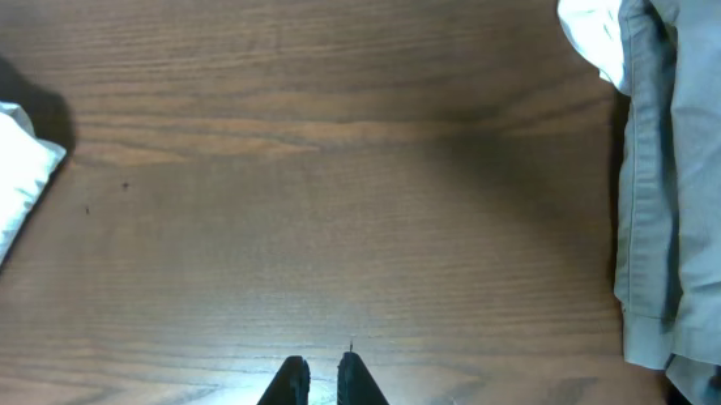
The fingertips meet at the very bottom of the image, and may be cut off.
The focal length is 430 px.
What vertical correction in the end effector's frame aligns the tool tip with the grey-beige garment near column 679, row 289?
72mm down.
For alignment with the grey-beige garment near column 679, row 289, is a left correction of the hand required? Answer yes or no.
no
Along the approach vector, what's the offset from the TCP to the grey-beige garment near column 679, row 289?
157mm.
